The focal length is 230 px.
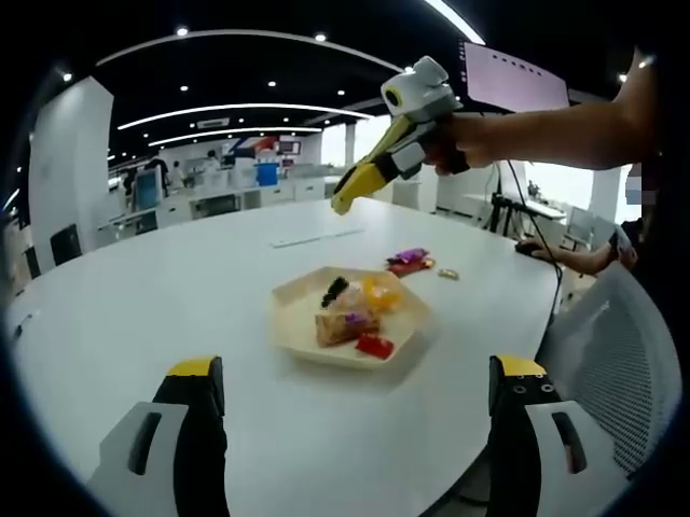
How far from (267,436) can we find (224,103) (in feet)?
19.015

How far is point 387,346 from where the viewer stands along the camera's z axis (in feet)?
0.798

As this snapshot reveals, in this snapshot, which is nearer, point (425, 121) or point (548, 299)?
point (425, 121)

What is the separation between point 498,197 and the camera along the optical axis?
0.779 metres

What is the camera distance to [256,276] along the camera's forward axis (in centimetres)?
42.1

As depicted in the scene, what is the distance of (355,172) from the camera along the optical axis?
0.777 feet

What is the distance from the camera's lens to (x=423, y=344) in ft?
0.882

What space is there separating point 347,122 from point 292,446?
6659 mm

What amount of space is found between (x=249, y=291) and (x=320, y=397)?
9.65 inches

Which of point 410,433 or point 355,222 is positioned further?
point 355,222

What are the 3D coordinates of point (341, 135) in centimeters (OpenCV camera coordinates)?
(-36.4, -352.7, 562.6)

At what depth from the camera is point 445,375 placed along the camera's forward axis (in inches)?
8.63

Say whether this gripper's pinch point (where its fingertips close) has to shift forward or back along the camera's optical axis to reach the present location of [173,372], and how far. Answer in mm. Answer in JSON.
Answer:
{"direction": "back", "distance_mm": 51}

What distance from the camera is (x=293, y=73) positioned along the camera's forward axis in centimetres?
303.9

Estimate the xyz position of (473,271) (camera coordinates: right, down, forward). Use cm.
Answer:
(26.9, 2.2, 46.4)

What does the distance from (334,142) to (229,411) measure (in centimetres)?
662.7

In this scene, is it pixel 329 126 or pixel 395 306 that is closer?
pixel 395 306

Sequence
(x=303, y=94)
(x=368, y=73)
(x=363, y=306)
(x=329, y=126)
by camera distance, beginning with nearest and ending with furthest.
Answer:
(x=363, y=306)
(x=368, y=73)
(x=303, y=94)
(x=329, y=126)

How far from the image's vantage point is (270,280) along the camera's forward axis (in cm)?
40.9

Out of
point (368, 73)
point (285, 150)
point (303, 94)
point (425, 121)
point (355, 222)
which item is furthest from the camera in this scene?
point (285, 150)

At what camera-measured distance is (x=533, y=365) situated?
7.7 cm

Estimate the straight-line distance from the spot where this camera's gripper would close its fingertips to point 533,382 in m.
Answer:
0.099

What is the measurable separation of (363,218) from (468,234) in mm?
406

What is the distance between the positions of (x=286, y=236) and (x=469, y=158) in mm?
540

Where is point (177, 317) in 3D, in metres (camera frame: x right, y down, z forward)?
(-0.286, 0.089, 0.278)

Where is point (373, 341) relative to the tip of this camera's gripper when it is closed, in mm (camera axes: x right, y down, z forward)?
(24, 39, 120)

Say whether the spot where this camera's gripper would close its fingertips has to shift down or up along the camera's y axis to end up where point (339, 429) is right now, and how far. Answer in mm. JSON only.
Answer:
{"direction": "down", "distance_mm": 98}
